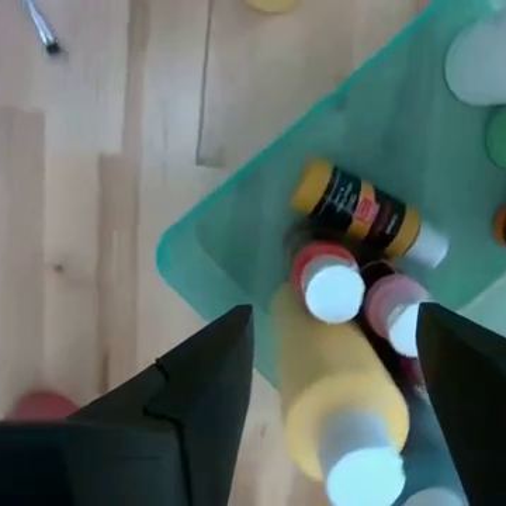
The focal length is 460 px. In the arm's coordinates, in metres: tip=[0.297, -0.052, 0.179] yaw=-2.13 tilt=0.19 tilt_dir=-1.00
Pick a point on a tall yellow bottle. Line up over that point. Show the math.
Tall yellow bottle: at (333, 380)
Going straight down, the gripper lands at: (296, 225)
Error right in the picture ~ 0.006 m
Error up in the picture ~ -0.042 m
Picture right, in the arm's axes = (cos(yaw), sin(yaw)) = (cos(-2.13), sin(-2.13)) = (-0.531, -0.848)
Picture up, in the arm's axes = (-sin(yaw), cos(yaw)) = (0.848, -0.531)
Move = error right * picture right + error up * picture up = 0.006 * (-0.531, -0.848) + (-0.042) * (0.848, -0.531) = (-0.039, 0.017) m
New position = tip + move = (0.297, -0.052) + (-0.039, 0.017) = (0.258, -0.035) m
Length of the move = sqrt((-0.039)**2 + 0.017**2) = 0.043 m
Lined up before moving (within 0.02 m)? 0.043 >= 0.02, so no
